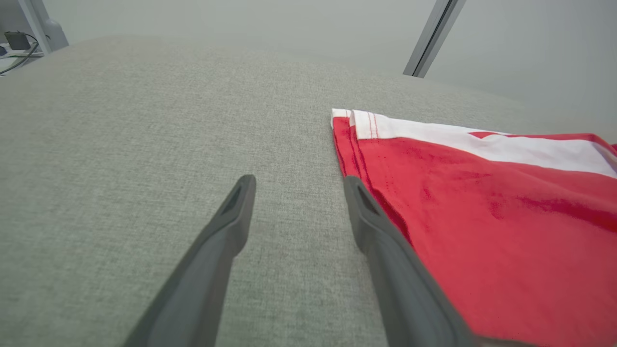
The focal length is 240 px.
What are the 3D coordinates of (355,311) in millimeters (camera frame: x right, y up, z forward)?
(23, -69, 112)

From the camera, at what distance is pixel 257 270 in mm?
118

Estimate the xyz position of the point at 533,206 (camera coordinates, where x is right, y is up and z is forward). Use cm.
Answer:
(15.9, -2.8, 15.9)

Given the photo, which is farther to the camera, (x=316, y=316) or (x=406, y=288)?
(x=316, y=316)

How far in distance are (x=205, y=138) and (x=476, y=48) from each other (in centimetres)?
72.6

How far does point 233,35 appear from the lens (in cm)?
60.2

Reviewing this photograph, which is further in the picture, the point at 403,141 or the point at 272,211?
the point at 403,141

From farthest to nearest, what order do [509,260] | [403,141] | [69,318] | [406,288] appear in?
[403,141] → [509,260] → [69,318] → [406,288]

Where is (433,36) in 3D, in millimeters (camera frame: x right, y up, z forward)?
(321, 337, 591)

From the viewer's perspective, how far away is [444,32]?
576mm

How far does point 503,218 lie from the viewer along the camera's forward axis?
0.499 ft

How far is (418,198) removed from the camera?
0.157 m

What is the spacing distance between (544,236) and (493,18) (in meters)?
0.643

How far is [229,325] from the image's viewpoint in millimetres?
101

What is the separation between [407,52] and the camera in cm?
61.3

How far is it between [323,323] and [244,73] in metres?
0.246

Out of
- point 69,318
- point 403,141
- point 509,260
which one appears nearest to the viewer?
point 69,318

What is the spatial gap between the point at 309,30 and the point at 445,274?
0.616 m

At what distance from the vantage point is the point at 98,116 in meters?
0.176

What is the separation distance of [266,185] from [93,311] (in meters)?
0.101

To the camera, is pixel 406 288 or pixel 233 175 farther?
pixel 233 175

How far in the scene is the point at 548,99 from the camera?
660 mm

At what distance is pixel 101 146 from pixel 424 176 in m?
0.227
